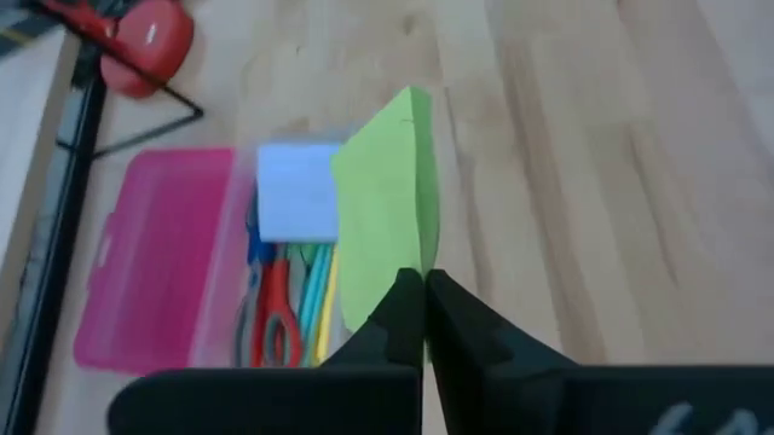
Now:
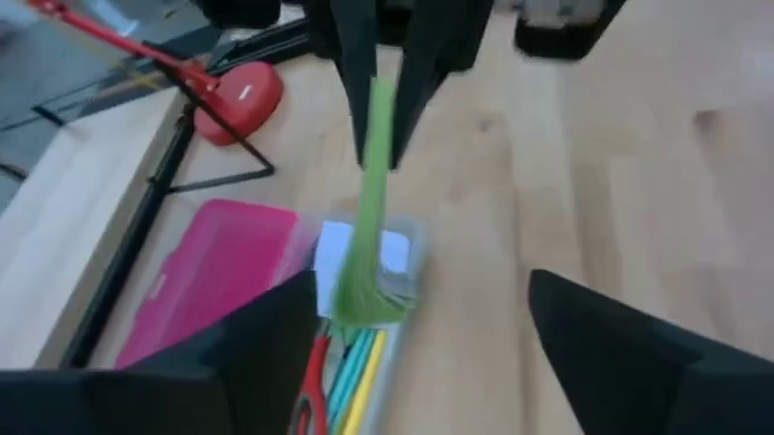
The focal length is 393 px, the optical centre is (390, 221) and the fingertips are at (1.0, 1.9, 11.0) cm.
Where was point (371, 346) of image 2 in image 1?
[330, 262]
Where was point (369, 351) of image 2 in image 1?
[329, 267]
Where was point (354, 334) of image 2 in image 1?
[312, 253]
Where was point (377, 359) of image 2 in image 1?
[339, 271]
